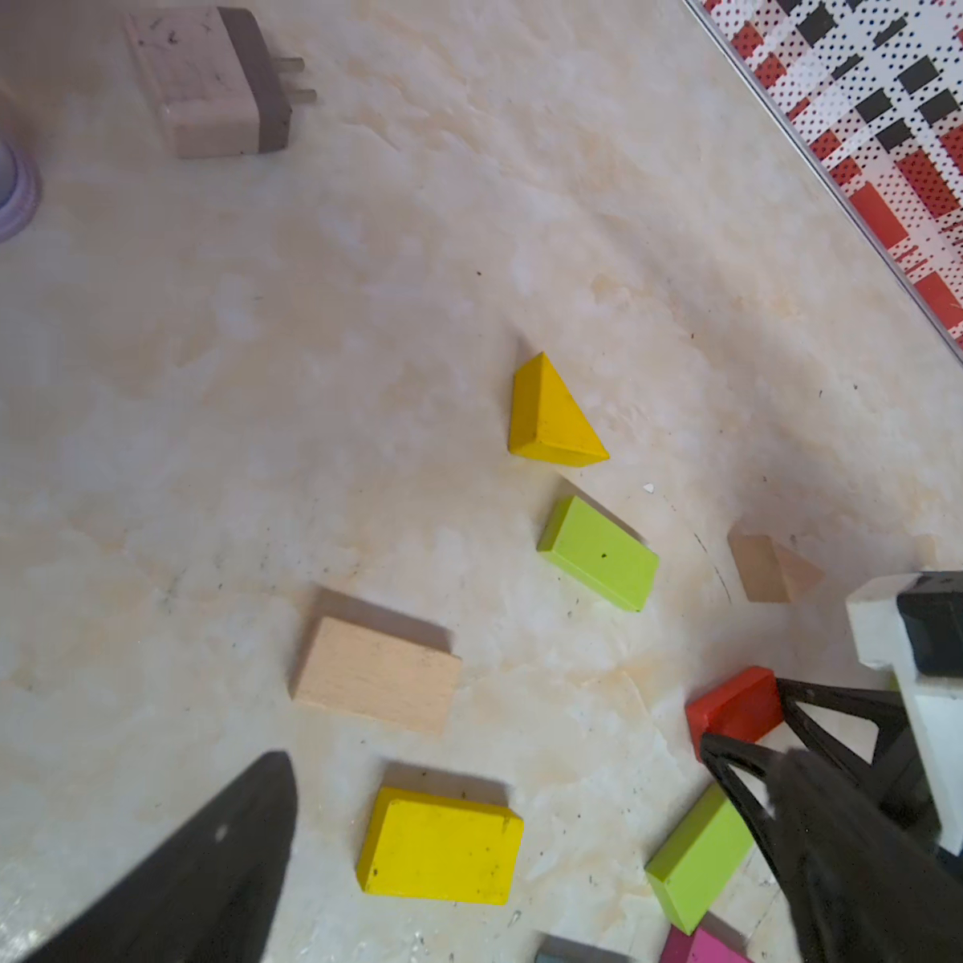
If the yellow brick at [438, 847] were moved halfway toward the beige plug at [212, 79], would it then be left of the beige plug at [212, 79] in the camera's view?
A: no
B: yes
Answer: A
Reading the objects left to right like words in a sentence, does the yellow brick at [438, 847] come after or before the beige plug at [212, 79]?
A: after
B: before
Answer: A
